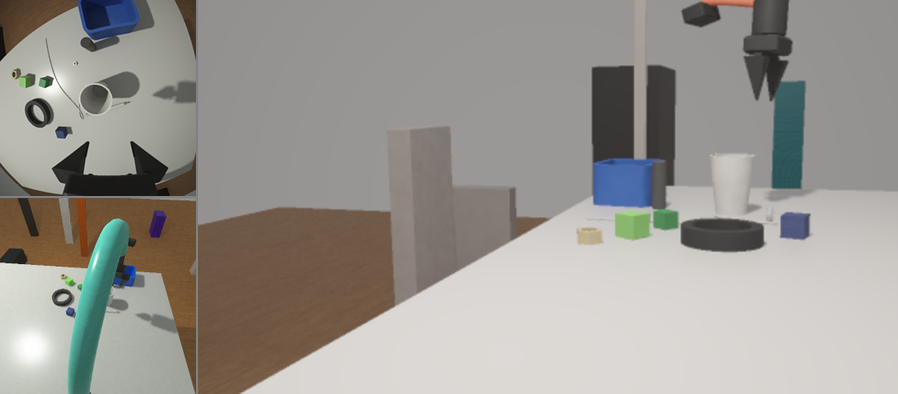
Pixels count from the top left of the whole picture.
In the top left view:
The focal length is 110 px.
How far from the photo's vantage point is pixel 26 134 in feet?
1.360

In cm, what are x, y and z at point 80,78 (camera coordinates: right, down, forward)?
(-5.0, -5.6, 31.4)

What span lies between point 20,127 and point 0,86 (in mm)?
208

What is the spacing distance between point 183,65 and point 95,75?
0.906 feet

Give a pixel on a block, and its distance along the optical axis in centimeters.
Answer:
[61,132], 34.2 centimeters

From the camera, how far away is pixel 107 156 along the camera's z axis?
0.389 m

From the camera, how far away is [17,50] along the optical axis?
31.2 centimetres

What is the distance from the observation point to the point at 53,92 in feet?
1.108

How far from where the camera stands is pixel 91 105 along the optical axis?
10.50 inches

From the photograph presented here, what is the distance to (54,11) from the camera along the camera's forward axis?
37.84 inches

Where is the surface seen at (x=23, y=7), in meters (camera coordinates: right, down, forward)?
(-1.099, -1.257, 0.953)

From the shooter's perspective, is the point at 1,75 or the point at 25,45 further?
the point at 1,75

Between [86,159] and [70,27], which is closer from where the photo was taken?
[70,27]

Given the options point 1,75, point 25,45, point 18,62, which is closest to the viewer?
point 25,45

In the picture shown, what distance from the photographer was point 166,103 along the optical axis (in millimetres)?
303

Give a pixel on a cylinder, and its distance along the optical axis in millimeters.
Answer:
[88,44], 209 millimeters

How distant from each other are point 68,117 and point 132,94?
0.711 ft

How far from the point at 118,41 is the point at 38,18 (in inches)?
53.83

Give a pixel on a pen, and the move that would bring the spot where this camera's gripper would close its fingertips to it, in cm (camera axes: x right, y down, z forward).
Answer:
(112, 107), offset (2.7, -3.8, 16.5)

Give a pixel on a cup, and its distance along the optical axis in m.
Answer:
(96, 98), 0.309 m

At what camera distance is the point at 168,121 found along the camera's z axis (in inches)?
12.54

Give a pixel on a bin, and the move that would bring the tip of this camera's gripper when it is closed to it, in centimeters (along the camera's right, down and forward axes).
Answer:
(107, 17), offset (0.4, -29.0, 9.8)
